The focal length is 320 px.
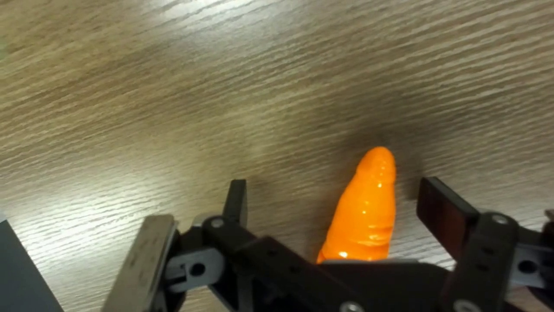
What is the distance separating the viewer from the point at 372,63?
0.15 meters

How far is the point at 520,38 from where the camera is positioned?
0.457ft

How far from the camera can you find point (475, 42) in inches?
5.59

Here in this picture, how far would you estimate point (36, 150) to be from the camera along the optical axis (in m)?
0.19

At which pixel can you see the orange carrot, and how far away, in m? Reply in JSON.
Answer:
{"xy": [366, 212], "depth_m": 0.151}

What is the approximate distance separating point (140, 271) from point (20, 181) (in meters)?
0.16

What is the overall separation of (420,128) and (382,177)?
0.03 m

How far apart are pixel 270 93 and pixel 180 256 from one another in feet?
0.29

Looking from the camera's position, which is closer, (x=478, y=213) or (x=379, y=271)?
(x=379, y=271)

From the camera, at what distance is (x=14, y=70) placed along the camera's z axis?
6.87 inches

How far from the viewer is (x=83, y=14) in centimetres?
15.8

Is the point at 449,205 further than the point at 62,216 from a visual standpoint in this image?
No

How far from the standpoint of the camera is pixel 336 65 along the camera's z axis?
0.15m

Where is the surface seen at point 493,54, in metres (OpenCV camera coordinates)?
(0.097, -0.045, 0.143)

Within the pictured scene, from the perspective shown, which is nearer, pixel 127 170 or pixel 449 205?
pixel 449 205

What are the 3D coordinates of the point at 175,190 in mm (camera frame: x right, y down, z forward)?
(-59, 20, 186)

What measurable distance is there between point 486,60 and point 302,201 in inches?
4.38

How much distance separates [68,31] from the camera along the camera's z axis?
0.532 ft
